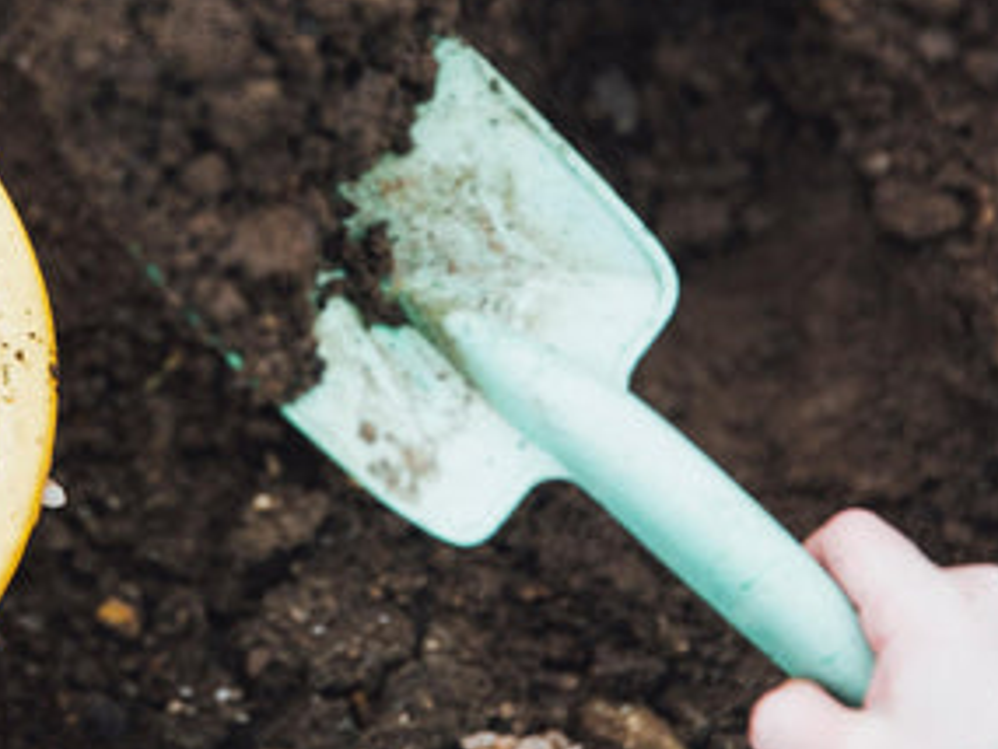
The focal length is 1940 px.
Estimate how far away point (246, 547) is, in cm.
45.7
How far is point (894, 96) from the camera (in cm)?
47.9
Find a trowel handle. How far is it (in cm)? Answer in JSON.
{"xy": [681, 509], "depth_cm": 41.1}
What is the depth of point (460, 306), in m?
0.451
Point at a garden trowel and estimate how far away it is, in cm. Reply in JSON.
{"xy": [544, 369], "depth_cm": 43.5}
